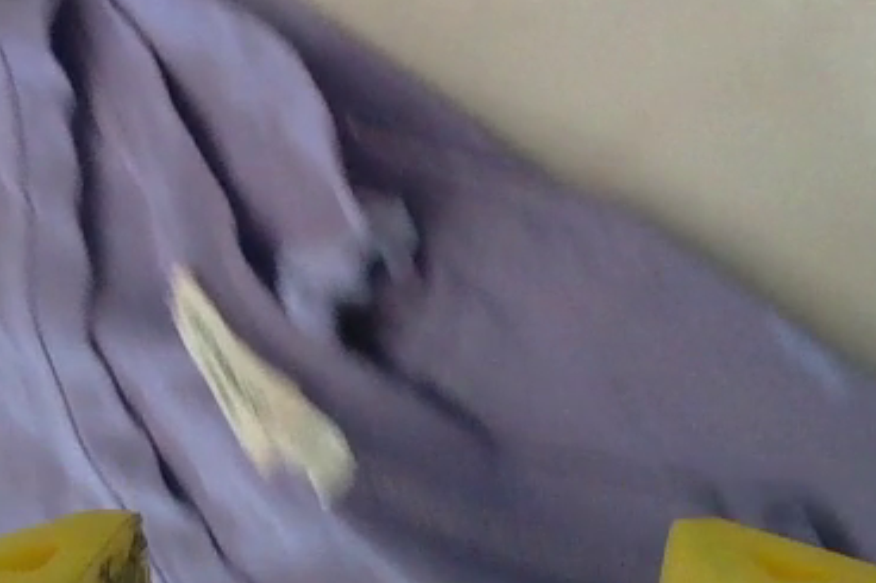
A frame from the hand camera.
(1) Sharing only one half of the picture, right or left, which half would mostly show the purple cloth at column 115, row 115? Format: JSON
Solution: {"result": "left"}
(2) If each half of the frame held a separate inventory, which half's inventory, left or right, would contain the purple cloth at column 115, row 115? Format: JSON
Solution: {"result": "left"}
